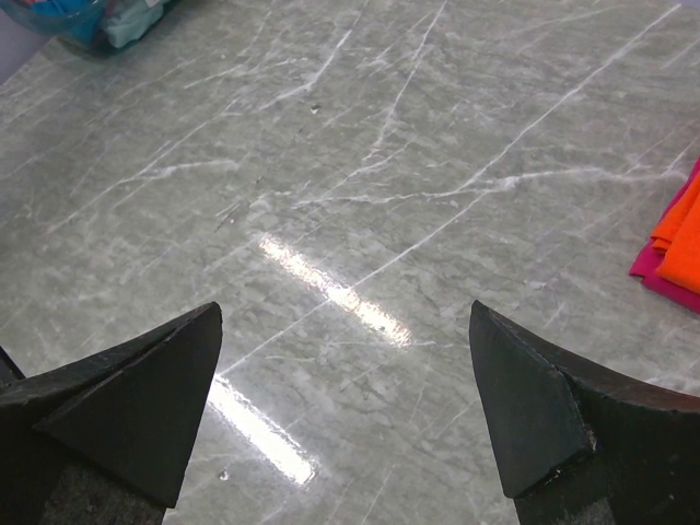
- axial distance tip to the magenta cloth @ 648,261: 13.6 cm.
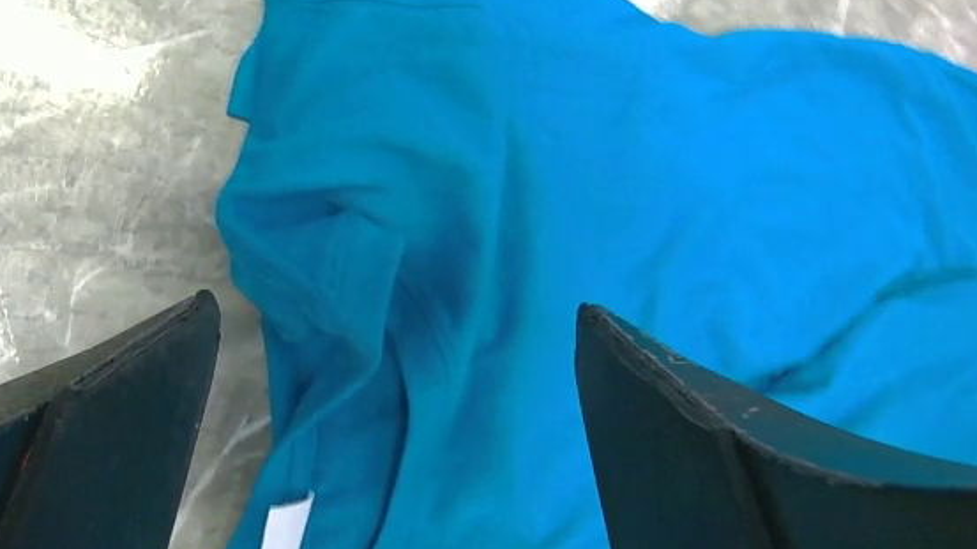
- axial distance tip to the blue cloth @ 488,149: 9.1 cm.
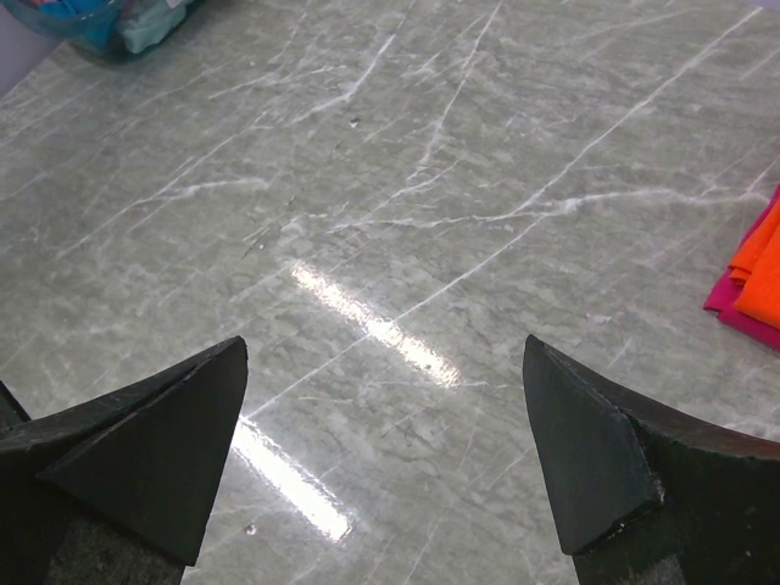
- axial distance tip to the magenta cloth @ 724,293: 13.5 cm.
